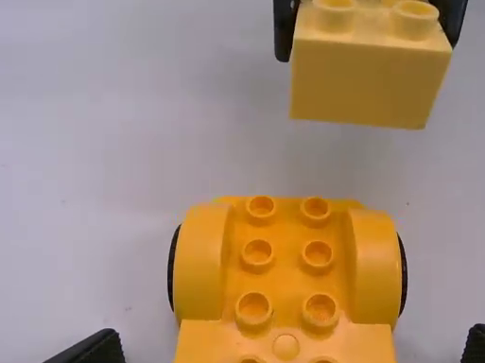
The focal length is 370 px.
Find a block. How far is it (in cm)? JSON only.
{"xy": [372, 48], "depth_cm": 7.5}
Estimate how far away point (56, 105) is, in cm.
17.9
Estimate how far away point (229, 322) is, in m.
0.09
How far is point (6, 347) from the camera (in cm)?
10.4
